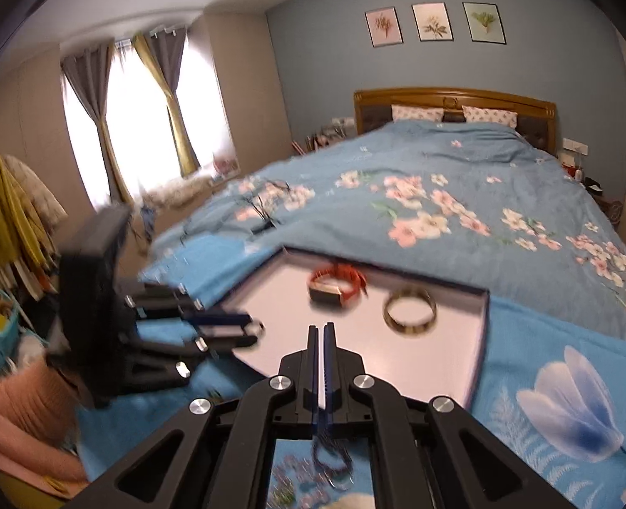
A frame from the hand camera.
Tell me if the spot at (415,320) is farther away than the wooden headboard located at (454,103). no
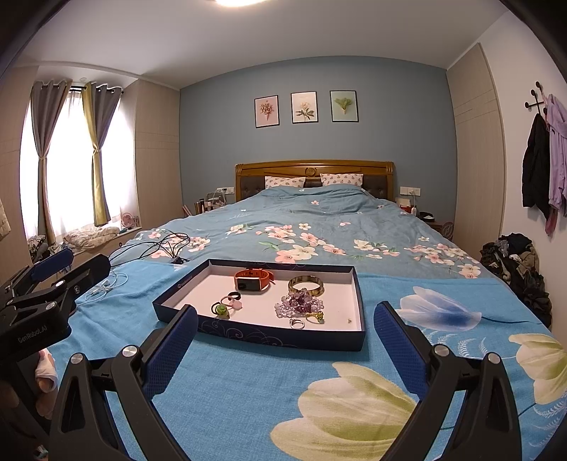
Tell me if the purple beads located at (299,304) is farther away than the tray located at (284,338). yes
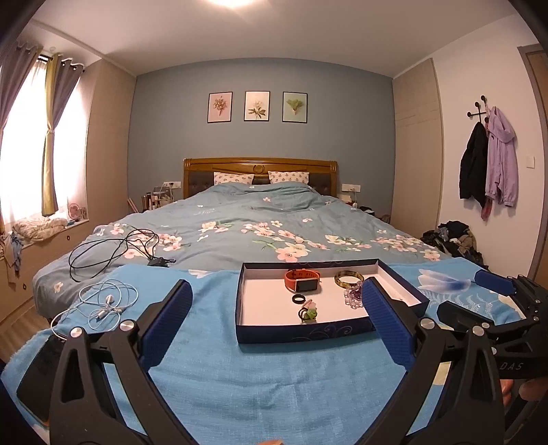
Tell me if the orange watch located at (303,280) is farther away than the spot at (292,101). no
